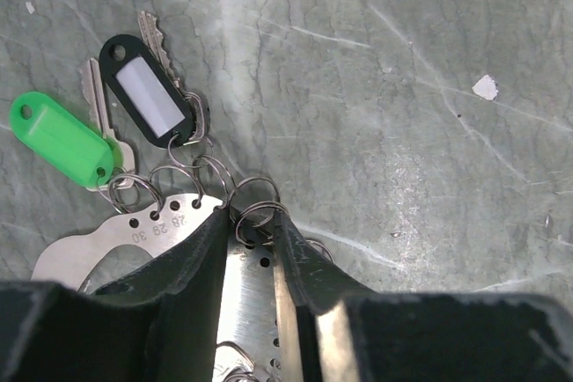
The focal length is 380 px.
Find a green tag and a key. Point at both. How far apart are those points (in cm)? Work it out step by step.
Green tag: pixel (47, 128), depth ≈ 15.1 cm
Key: pixel (94, 93), depth ≈ 15.2 cm
Gap in the image plane ≈ 2.3 cm
Depth gap = 15.2 - 15.1 = 0.1 cm
Total distance = √(gap in the image plane² + depth gap²) = √(2.3² + 0.1²) = 2.3 cm
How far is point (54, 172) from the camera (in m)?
0.158
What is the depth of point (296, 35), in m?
0.148
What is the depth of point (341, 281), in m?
0.080
